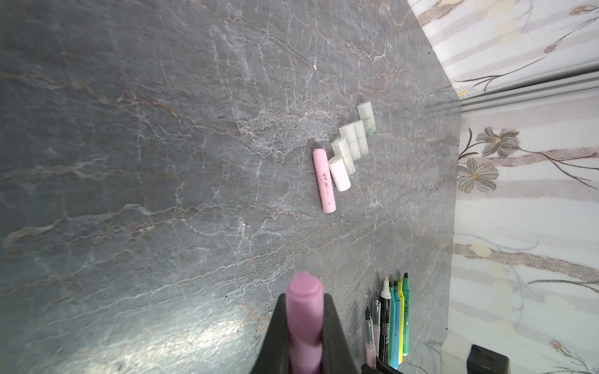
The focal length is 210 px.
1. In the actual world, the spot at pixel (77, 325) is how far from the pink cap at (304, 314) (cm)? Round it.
About 11 centimeters.
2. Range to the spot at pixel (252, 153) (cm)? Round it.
About 15 centimeters.
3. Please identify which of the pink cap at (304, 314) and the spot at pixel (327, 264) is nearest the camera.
The pink cap at (304, 314).
